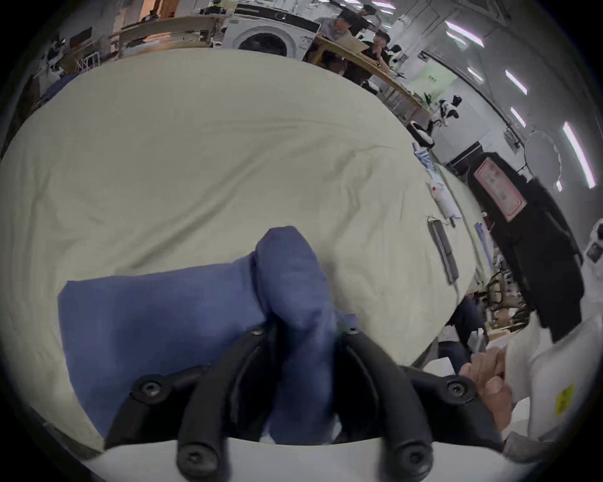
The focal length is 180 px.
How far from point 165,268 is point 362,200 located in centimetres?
26.4

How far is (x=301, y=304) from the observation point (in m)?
0.091

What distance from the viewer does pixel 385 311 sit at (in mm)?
207

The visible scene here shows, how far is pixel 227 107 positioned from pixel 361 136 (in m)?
0.298

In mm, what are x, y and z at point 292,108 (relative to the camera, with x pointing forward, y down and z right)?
(290, -262, -18)

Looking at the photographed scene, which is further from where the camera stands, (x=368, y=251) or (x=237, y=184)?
(x=368, y=251)

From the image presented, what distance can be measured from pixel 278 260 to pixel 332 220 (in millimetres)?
131

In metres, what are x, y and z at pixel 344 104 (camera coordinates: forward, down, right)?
(0.435, -0.423, 0.133)

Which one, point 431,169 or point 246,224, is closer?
point 246,224

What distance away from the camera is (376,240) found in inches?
9.57

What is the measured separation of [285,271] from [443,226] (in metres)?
0.510

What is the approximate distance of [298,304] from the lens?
3.58 inches

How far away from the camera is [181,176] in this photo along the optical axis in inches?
5.98

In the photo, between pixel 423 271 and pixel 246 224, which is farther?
pixel 423 271

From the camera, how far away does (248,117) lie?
227 mm

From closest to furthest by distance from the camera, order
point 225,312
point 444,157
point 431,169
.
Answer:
point 225,312 < point 431,169 < point 444,157

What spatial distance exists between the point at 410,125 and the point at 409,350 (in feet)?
13.668

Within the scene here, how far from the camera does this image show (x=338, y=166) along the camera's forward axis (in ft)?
0.879

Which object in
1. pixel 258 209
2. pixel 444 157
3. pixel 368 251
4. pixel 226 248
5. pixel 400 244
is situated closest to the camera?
pixel 226 248

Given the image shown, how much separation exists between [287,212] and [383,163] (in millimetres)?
296

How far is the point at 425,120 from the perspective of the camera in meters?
2.545

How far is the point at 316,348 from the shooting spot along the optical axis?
77 mm

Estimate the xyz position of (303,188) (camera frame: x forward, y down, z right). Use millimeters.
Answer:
(216, -66, 3)
